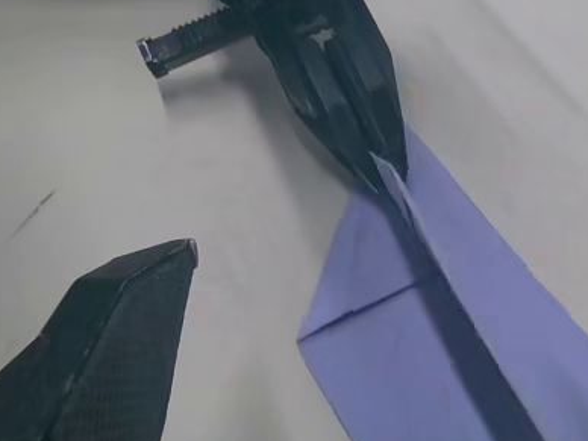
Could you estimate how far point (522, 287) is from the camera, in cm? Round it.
19cm

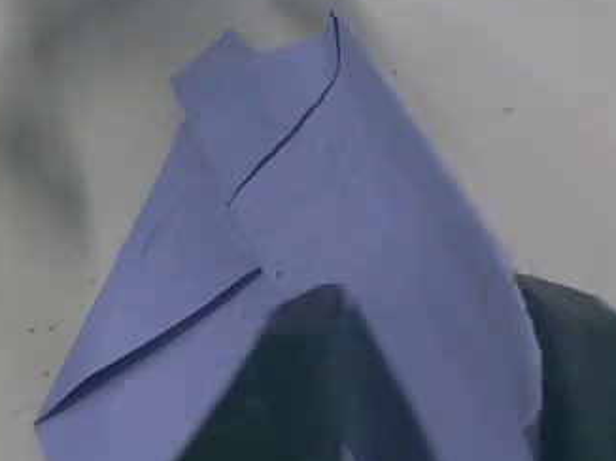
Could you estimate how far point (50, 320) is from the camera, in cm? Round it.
15cm

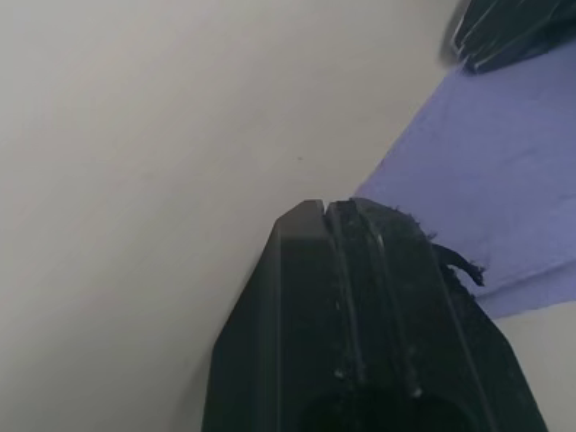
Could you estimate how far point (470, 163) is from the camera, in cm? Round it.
10cm

